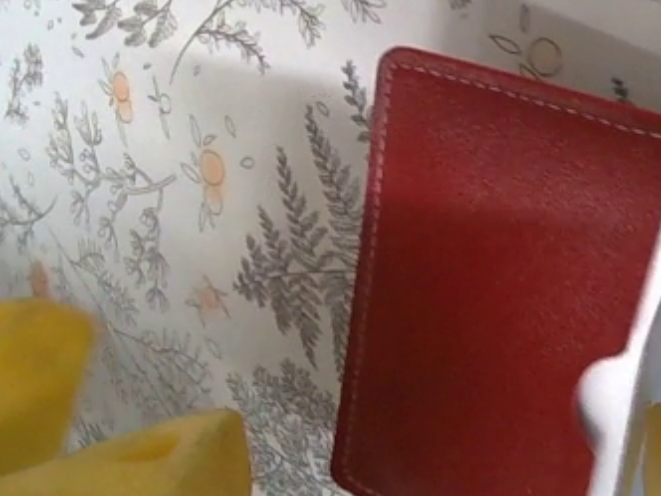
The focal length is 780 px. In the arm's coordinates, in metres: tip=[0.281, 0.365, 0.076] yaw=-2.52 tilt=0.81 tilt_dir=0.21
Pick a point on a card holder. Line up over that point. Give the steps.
Card holder: at (490, 303)
Where the gripper would land: (655, 322)
Offset right in the picture ≈ -0.032 m
Offset up in the picture ≈ -0.003 m
Picture right, in the arm's axes = (cos(yaw), sin(yaw)) = (cos(-2.52), sin(-2.52)) = (-0.813, -0.582)
Picture up, in the arm's axes = (-sin(yaw), cos(yaw)) = (0.582, -0.813)
Move = offset right · picture right + offset up · picture up = -0.032 · (-0.813, -0.582) + (-0.003) · (0.582, -0.813) = (0.024, 0.021) m
New position = tip + move = (0.281, 0.365) + (0.024, 0.021) = (0.305, 0.386) m
Distance to move = √(0.024² + 0.021²) = 0.032 m
Lined up to begin with (within 0.02 m)? 0.032 ≥ 0.02, so no
